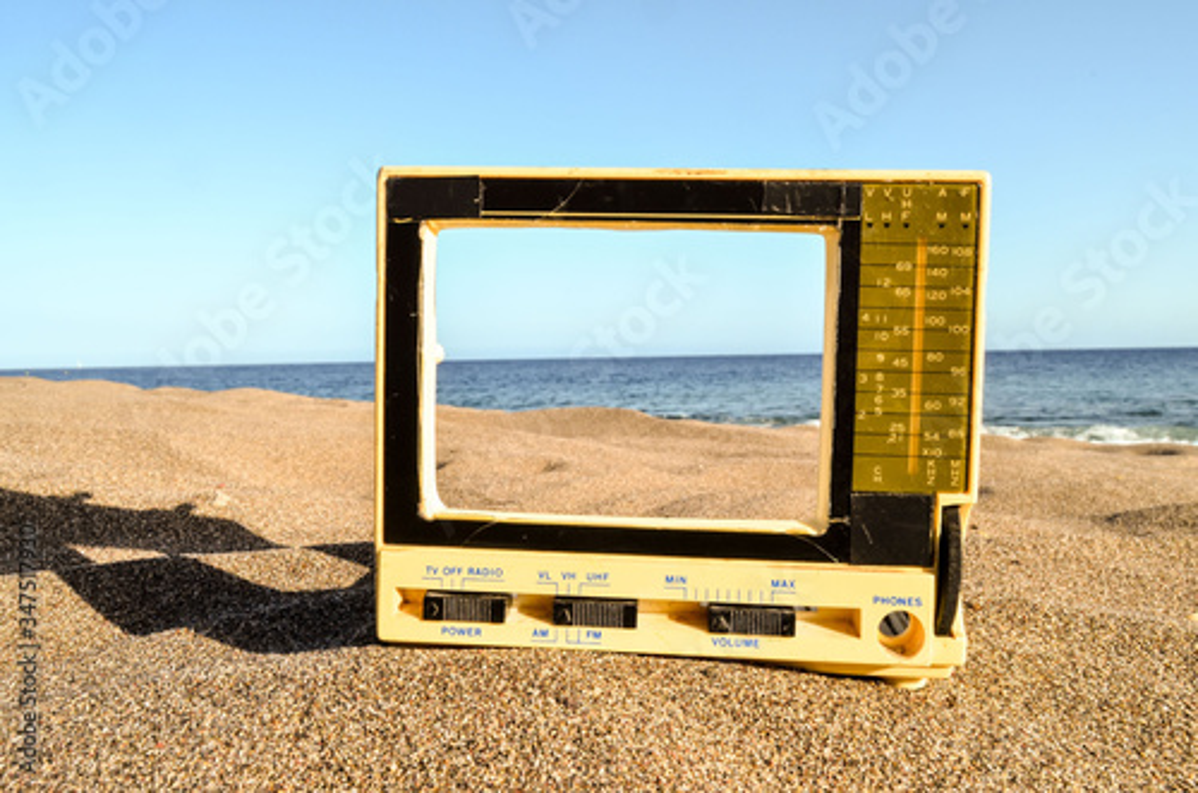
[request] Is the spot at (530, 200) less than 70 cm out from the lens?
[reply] yes
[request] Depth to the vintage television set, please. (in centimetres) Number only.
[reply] 30.7
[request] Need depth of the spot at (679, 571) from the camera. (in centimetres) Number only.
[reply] 30.7
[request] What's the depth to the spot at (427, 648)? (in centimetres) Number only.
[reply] 31.7
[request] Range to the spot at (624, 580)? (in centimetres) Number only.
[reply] 30.8
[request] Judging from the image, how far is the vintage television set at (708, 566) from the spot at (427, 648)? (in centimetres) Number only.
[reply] 9.0
